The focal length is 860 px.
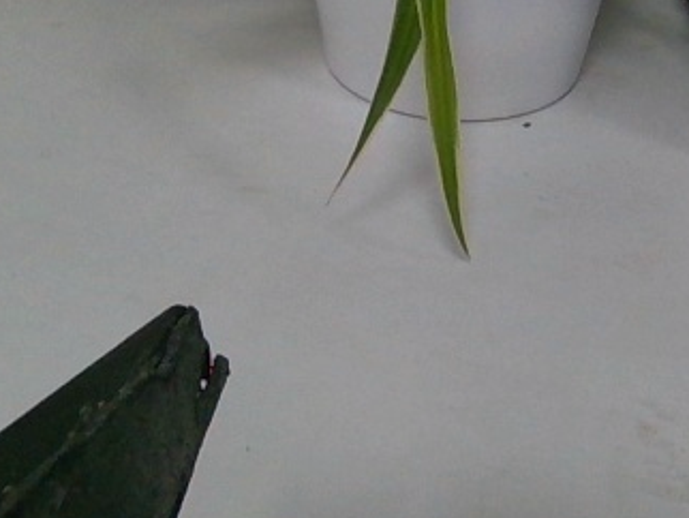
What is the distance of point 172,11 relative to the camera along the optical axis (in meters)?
0.508

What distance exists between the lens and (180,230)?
0.347 metres

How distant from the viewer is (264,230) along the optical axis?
0.345 meters

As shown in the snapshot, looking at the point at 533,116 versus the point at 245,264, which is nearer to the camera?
the point at 245,264

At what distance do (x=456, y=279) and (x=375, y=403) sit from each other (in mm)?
66

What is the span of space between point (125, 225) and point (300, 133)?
9.4 cm

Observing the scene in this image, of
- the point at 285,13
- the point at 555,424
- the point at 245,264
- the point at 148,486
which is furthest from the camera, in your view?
the point at 285,13

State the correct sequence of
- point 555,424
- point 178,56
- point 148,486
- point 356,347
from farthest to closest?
point 178,56 → point 356,347 → point 555,424 → point 148,486

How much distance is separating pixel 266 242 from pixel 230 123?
0.094m

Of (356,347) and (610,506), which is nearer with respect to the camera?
(610,506)

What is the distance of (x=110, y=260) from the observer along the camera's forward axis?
334 millimetres

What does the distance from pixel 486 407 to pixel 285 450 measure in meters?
0.063

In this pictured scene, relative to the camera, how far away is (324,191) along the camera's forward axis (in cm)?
36.4

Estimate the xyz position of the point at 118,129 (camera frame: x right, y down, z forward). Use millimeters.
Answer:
(-103, -60, 408)

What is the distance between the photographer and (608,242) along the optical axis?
33.4cm

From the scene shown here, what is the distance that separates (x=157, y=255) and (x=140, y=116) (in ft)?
0.355

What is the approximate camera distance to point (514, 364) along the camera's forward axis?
284 millimetres

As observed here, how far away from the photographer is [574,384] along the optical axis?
27.7 centimetres

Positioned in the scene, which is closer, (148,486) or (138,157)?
(148,486)

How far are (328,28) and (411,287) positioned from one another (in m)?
0.167

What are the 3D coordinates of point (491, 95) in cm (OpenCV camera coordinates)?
(6.9, -7.7, 39.5)

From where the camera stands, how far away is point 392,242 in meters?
0.337

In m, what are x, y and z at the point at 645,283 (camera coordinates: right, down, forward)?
(0.114, 0.010, 0.314)
